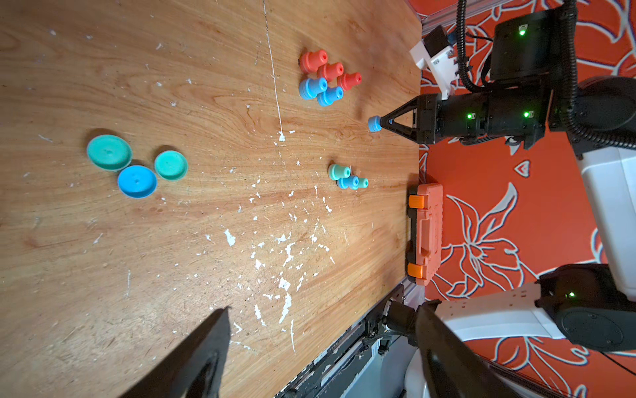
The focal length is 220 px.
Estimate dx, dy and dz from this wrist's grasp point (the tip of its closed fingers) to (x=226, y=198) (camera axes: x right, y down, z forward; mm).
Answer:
(-109, -44, 159)

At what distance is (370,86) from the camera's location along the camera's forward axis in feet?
1.55

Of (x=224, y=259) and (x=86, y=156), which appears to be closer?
(x=86, y=156)

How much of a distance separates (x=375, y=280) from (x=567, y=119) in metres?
0.42

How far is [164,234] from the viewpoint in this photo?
0.21 m

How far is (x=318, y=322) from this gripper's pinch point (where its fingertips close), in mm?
327

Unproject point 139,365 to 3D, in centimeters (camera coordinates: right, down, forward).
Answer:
(-16.6, 14.7, 20.2)

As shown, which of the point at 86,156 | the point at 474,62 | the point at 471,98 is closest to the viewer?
the point at 86,156

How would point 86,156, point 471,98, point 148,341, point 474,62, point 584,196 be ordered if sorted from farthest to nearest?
point 474,62
point 584,196
point 471,98
point 148,341
point 86,156

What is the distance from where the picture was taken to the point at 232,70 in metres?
0.25

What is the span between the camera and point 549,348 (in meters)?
0.60

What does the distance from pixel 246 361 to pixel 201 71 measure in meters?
0.32

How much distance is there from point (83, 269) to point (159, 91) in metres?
0.15

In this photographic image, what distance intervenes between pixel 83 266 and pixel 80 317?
0.124 ft

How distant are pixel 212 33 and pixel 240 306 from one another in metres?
0.29

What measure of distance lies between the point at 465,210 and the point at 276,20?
709 millimetres

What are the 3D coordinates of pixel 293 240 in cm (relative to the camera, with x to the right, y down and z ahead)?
(-4.2, 6.7, 33.3)

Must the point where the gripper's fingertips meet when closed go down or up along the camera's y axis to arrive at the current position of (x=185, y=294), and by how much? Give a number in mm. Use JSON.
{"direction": "down", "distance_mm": 47}

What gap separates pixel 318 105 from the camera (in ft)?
1.18

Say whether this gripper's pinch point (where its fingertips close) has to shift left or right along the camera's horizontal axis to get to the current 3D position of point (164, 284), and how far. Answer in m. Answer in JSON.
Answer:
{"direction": "left", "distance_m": 0.151}

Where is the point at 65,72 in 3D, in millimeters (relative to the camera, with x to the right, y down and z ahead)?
(-187, -82, 162)

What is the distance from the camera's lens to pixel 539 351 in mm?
620

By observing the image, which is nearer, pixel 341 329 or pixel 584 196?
pixel 341 329

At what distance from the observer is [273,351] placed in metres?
0.31

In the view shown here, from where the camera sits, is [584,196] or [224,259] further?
[584,196]

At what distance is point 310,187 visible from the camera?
0.35 metres

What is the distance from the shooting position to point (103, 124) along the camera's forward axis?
17.8cm
